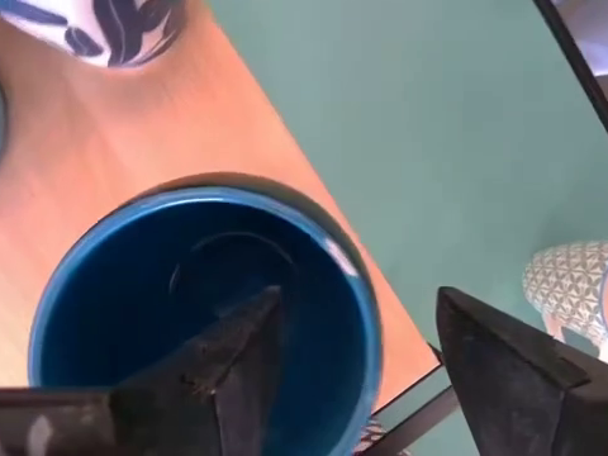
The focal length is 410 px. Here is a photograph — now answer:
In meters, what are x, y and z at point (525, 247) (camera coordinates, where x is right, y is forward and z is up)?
(0.206, 0.371, -0.018)

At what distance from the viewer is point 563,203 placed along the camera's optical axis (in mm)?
375

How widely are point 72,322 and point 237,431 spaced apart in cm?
5.6

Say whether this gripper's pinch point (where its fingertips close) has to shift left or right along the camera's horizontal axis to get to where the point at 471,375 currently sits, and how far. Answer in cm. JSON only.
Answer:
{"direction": "right", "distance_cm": 1.9}

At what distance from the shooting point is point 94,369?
10.8 centimetres

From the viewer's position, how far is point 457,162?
1.199 ft

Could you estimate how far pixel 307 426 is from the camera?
11.0 cm

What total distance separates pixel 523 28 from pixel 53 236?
16.19 inches

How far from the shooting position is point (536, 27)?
1.216ft

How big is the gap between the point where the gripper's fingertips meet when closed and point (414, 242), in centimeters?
26.7

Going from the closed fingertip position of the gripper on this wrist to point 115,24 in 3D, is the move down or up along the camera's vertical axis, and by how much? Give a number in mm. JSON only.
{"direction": "up", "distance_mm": 92}

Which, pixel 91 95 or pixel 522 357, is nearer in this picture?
pixel 522 357

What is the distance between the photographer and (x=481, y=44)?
36.6cm

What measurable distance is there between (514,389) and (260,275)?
0.106 meters

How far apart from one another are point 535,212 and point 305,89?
0.239 metres

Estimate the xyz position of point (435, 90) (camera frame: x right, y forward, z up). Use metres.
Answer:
(0.118, 0.363, 0.123)

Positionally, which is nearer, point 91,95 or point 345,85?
point 91,95

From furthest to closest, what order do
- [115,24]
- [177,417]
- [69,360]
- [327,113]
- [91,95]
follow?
[327,113] > [91,95] > [115,24] > [69,360] > [177,417]

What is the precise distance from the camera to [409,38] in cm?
36.0

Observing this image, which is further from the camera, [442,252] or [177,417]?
[442,252]

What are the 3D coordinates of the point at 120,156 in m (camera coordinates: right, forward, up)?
(-0.088, 0.203, 0.035)

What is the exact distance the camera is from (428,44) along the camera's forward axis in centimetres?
36.2

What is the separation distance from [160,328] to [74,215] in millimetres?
97

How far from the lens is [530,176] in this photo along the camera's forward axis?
37.2 centimetres

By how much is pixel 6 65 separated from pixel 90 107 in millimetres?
40

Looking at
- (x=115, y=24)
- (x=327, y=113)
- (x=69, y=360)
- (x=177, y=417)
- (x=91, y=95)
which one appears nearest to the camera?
(x=177, y=417)

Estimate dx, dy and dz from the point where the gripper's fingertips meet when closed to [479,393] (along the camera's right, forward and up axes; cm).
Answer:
(1.9, -2.9, -1.3)
